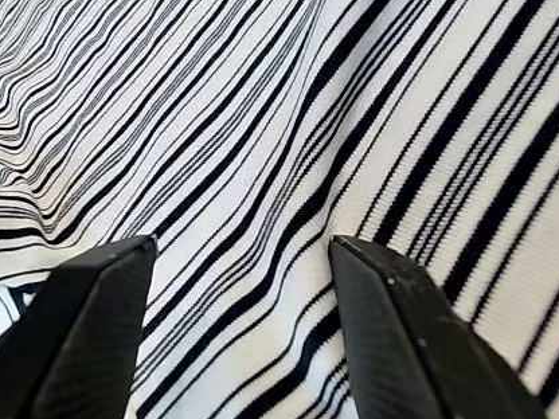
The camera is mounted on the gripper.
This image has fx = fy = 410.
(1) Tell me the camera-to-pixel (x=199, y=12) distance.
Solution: Roughly 18.8 centimeters
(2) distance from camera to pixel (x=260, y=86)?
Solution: Roughly 14.8 centimeters
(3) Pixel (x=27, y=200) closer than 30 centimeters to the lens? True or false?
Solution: True
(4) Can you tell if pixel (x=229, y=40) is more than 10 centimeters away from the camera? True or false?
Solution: True
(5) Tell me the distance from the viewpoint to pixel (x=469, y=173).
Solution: Roughly 9.6 centimeters
